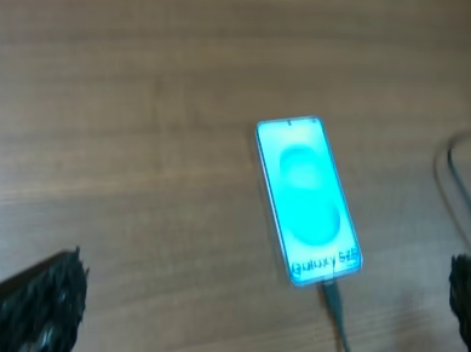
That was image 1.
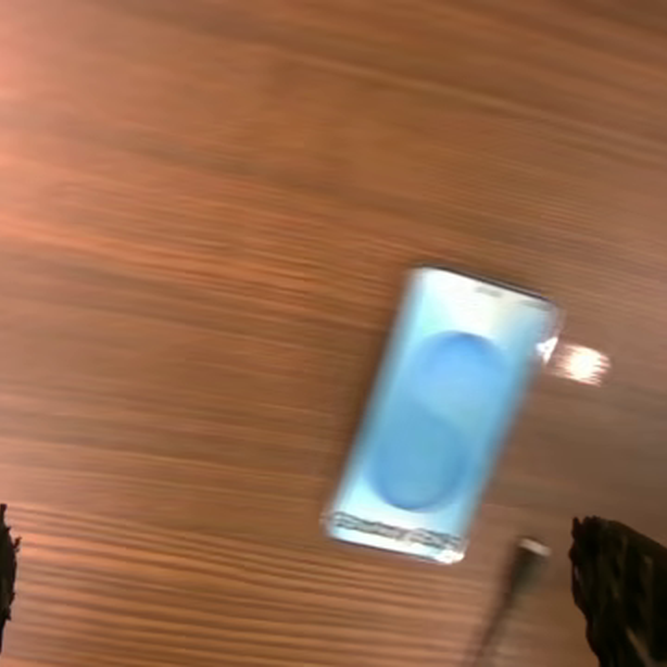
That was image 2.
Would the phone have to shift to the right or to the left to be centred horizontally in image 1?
Left.
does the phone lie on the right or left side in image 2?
Right.
